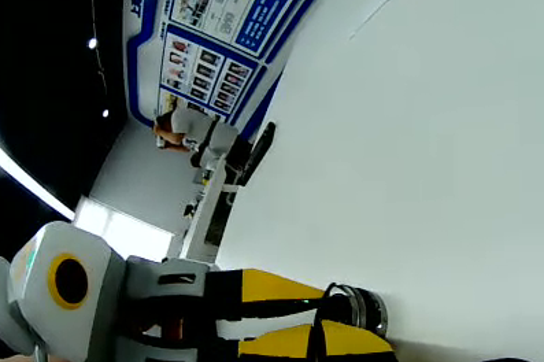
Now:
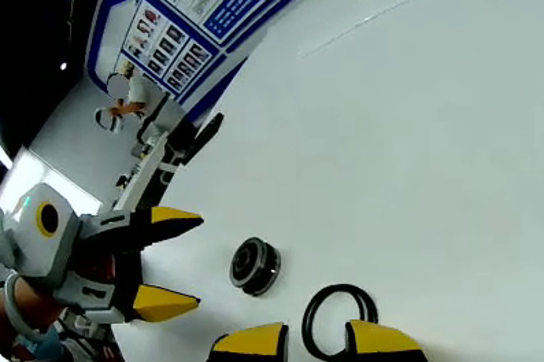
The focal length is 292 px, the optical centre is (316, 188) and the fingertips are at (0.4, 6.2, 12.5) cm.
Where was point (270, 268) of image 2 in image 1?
[375, 322]
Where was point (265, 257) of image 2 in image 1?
[364, 310]
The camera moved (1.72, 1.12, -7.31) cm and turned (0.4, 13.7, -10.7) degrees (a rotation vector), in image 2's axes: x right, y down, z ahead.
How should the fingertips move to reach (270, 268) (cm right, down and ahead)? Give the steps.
Same point in image 1: (375, 322)
Lens distortion: too large to triangulate
Depth by eye ~ 20.4 cm
Right of the camera ~ -3.3 cm
Down from the camera ~ 5.8 cm
Offset = (right, down, depth) - fingertips = (-3.3, 5.8, 20.4) - (0.4, 6.2, 12.5) = (-3.7, -0.4, 7.9) cm
Would the fingertips close on that exact spot? no
